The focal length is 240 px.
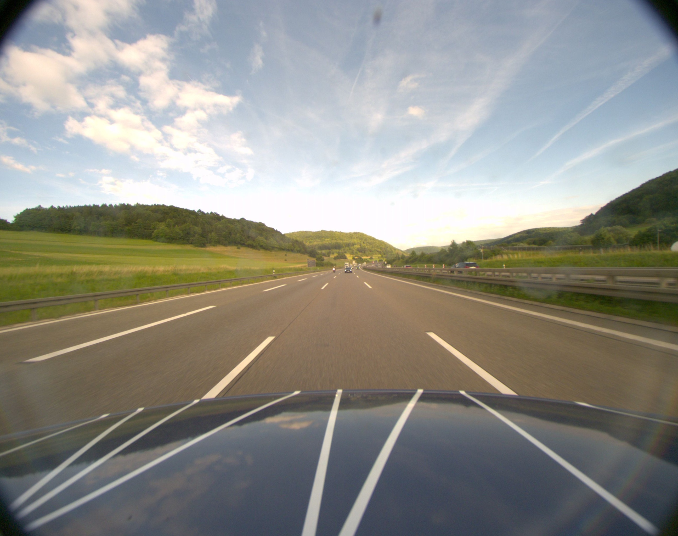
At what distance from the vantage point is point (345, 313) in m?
8.46

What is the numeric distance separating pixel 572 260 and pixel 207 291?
4080cm

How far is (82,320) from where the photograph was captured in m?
8.50

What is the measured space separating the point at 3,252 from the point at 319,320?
134 m

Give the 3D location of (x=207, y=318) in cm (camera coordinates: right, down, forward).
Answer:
(-460, 167, 824)

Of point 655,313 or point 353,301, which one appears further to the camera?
point 353,301

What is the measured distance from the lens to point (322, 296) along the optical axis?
13.4m

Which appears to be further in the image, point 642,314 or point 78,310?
point 78,310

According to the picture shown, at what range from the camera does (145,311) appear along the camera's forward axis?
33.3 ft

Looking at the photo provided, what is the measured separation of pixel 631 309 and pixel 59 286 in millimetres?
25610

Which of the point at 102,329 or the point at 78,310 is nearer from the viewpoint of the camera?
the point at 102,329

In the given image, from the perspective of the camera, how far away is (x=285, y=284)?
2290 centimetres

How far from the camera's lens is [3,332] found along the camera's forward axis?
722 centimetres

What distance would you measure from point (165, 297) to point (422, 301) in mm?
16168

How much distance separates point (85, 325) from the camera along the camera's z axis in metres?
7.67

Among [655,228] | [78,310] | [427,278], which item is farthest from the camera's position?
[655,228]

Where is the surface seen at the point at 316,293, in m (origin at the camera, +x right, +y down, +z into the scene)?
(-1.49, 1.44, 15.07)

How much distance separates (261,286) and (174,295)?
6.91 meters

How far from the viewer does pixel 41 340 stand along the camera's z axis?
242 inches

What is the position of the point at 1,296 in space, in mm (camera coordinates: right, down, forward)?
(-16402, 1263, 11510)

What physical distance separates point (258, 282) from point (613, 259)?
38.6 m

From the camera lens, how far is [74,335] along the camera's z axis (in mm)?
6500

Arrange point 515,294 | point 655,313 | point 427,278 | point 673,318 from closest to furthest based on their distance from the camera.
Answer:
point 673,318 < point 655,313 < point 515,294 < point 427,278
